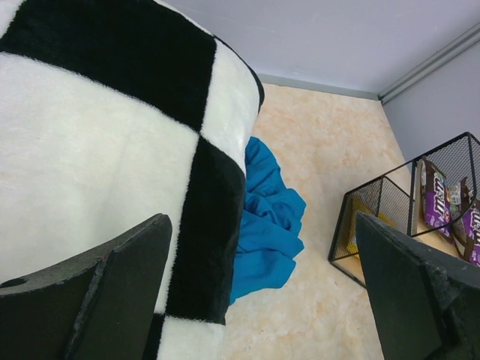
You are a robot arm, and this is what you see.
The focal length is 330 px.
Distance from the claw tips to the purple candy bag at (435,194) is estimated at 40.8 centimetres.
The approach depth from the fingertips to the cloth at (269,245) is about 13.9 centimetres.
